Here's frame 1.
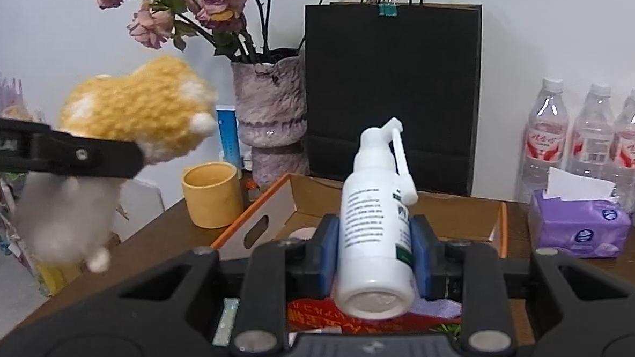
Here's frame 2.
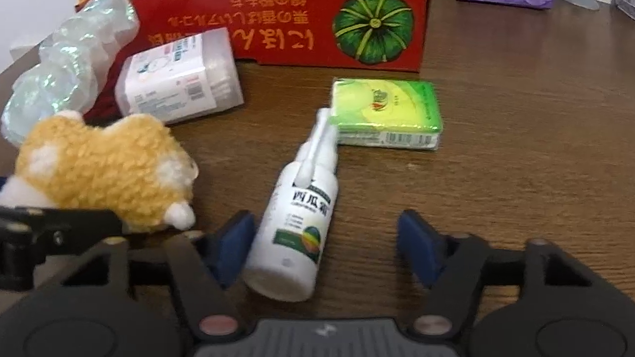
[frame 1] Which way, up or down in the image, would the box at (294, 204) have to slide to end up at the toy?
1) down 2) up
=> 2
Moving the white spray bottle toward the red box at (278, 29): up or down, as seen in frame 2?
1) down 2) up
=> 2
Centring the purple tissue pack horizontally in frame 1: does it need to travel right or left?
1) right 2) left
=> 2
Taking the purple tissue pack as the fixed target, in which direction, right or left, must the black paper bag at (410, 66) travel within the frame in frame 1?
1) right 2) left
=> 1
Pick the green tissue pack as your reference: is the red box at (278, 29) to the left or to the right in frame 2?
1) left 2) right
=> 1
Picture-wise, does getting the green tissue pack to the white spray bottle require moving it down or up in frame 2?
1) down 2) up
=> 1
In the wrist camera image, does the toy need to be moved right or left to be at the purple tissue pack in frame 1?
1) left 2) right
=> 2
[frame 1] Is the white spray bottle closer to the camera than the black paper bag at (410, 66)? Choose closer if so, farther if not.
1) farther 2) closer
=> 2
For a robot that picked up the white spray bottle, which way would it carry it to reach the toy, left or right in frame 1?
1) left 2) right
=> 1
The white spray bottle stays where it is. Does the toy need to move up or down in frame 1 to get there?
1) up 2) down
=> 2
